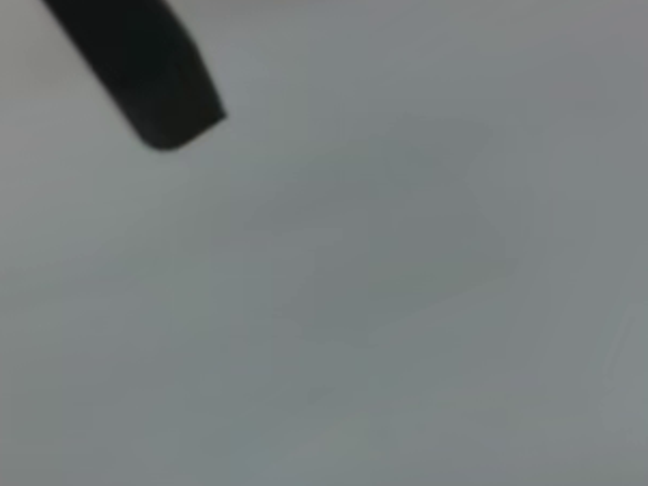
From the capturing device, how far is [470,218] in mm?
226

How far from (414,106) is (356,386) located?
0.05m

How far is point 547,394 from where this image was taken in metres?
0.22

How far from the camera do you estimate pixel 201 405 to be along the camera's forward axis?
22.5cm

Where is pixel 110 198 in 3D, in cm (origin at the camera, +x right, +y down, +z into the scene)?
(-3.8, -0.8, 23.6)

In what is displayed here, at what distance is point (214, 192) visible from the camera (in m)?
0.23

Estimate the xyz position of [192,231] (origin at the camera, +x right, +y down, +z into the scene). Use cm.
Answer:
(-2.3, -0.2, 23.3)

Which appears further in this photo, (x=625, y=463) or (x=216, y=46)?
(x=216, y=46)

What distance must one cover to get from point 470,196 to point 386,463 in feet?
0.16

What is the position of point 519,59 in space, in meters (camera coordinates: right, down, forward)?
(0.035, -0.032, 0.232)

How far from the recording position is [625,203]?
0.22 meters

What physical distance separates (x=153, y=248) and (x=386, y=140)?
0.04 metres

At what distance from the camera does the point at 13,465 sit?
0.744 ft

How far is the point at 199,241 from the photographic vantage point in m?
0.23

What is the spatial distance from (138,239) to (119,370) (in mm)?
24

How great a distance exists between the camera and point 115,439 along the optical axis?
0.740 ft

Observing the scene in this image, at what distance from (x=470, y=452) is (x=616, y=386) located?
27mm

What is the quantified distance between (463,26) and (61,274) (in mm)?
84

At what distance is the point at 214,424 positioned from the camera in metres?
0.22
